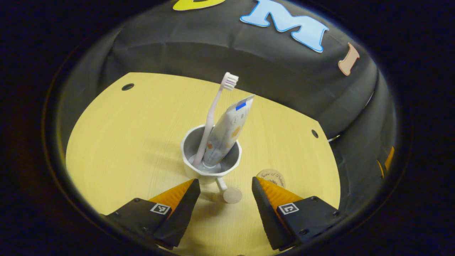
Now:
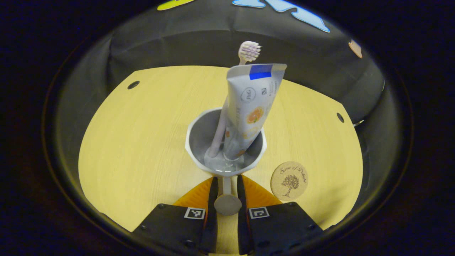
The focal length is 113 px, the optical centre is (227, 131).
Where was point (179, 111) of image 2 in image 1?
[174, 120]
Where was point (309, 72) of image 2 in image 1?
[290, 92]
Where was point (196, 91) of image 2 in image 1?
[189, 103]
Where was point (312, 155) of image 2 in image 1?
[288, 164]
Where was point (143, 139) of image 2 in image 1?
[138, 142]
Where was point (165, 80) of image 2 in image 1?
[160, 88]
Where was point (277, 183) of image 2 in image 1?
hidden
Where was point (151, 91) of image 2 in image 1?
[146, 97]
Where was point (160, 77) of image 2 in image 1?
[156, 83]
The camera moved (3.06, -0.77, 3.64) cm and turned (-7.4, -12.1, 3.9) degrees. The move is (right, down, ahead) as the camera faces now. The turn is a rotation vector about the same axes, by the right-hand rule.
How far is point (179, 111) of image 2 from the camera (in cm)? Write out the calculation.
Match in image 1: (174, 120)
Lens distortion: too large to triangulate
Estimated depth ~ 23.8 cm
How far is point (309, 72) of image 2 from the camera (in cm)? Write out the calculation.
Match in image 1: (290, 92)
Lens distortion: too large to triangulate
Estimated depth ~ 30.0 cm
